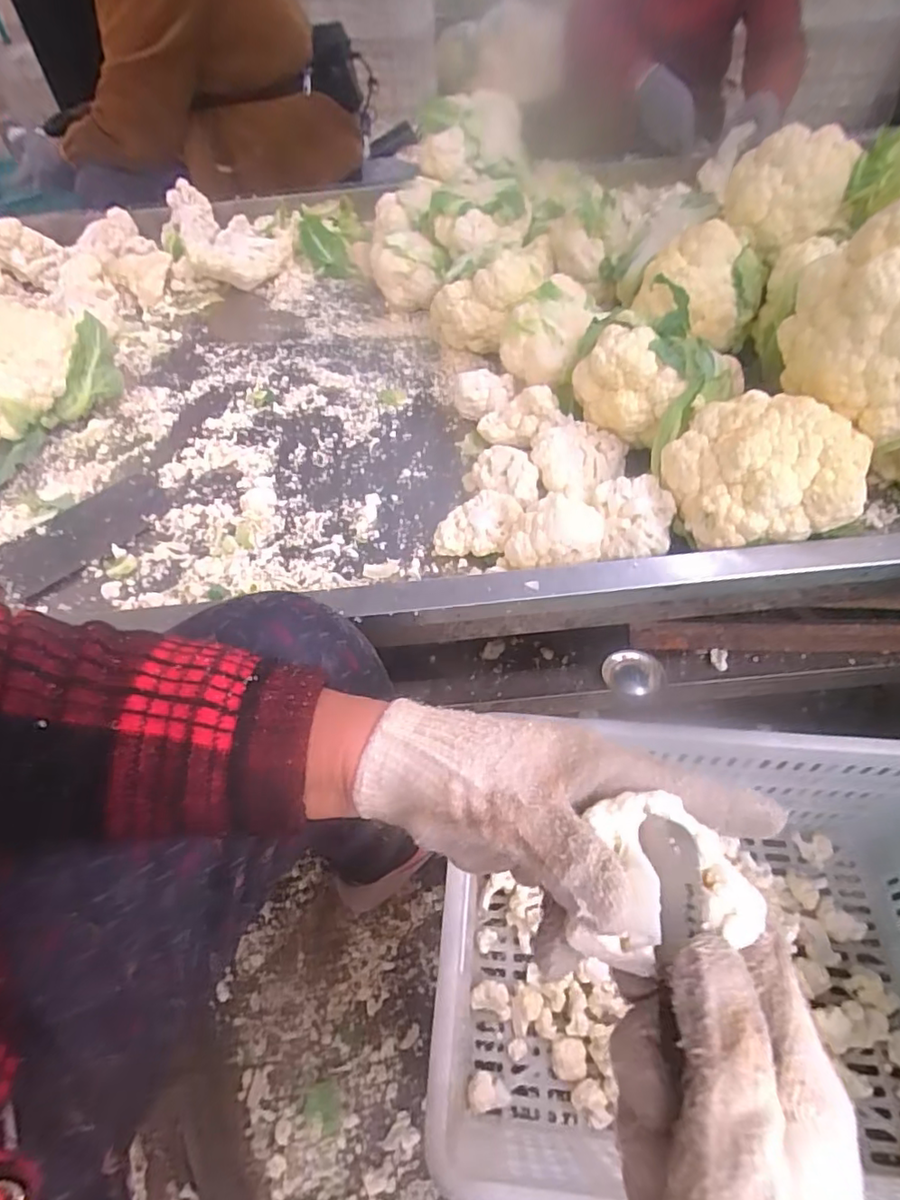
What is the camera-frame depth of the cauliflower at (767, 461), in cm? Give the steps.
Edges: (660, 462), (871, 462)
Real size parallel to the image plane: about 18.1 cm
Size in the image = 871 - 660 = 211 px
Focal length: about 580 px
Depth = focal length * real size / size in the image = 580 * 18.1 / 211 = 49.8 cm
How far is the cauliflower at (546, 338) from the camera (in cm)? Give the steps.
Edges: (570, 277), (524, 385)
Real size parallel to the image plane: about 14.1 cm
Size in the image = sqrt((570 - 524)^2 + (385 - 277)^2) = 117 px
Depth = focal length * real size / size in the image = 580 * 14.1 / 117 = 69.9 cm
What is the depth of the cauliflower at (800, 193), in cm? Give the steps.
Edges: (737, 232), (841, 128)
Real size parallel to the image plane: about 16.7 cm
Size in the image = sqrt((841 - 737)^2 + (232 - 128)^2) = 147 px
Depth = focal length * real size / size in the image = 580 * 16.7 / 147 = 65.9 cm
